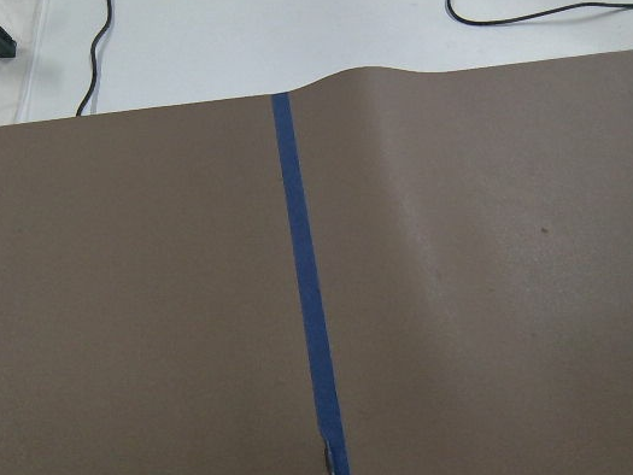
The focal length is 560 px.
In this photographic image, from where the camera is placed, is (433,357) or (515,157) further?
(515,157)

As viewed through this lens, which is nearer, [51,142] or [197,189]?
[197,189]

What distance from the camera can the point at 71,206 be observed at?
0.982ft

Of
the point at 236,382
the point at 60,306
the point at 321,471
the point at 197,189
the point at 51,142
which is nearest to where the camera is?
the point at 321,471

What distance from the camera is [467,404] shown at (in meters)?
0.238

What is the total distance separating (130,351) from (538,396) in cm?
18.2

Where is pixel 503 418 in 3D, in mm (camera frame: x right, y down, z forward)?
(79, 77, 234)

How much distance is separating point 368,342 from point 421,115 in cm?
14.2

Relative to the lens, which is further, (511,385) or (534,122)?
(534,122)

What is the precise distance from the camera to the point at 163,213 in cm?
29.5

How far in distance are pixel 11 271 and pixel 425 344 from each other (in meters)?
0.206

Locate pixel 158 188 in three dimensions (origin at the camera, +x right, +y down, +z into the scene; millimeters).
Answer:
(-85, -26, 303)

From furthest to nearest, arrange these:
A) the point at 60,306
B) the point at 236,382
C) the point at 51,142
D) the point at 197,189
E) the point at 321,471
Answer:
1. the point at 51,142
2. the point at 197,189
3. the point at 60,306
4. the point at 236,382
5. the point at 321,471

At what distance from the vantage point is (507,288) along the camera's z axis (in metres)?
0.266

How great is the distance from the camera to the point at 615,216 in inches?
11.18

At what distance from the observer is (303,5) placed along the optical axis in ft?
1.779

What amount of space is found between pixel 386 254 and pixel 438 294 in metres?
0.032

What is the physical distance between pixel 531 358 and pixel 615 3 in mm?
441

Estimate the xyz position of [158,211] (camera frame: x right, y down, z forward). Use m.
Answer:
(-0.083, -0.014, 0.296)

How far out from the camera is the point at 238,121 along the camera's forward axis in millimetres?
327

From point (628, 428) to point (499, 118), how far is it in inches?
6.90

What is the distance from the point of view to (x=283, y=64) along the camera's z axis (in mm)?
502

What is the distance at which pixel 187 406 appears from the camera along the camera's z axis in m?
0.243
